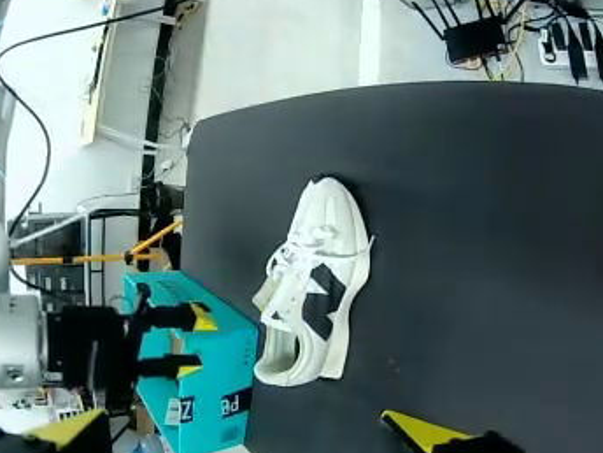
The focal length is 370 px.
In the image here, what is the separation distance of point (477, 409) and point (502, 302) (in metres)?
0.122

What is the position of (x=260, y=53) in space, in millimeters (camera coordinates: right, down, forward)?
(-208, -1062, 2076)

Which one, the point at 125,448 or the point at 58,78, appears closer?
the point at 58,78

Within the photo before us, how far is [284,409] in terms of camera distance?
599 mm

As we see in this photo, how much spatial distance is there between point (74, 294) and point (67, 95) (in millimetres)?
1735

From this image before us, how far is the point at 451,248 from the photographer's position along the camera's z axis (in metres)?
0.393

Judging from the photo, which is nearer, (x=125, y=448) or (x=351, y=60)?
(x=351, y=60)

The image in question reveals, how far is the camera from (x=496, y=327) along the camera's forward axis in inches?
13.53

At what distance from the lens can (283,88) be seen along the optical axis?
1906 mm

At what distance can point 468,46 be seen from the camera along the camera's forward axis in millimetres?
959

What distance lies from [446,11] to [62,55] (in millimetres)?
3017

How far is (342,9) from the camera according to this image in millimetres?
1568

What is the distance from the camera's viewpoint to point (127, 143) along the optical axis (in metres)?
3.050

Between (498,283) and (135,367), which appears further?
(498,283)

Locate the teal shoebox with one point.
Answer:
[204,373]

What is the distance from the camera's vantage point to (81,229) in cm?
253.2

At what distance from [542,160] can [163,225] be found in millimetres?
3022

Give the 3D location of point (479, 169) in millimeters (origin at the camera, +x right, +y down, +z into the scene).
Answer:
(195, -68, 369)
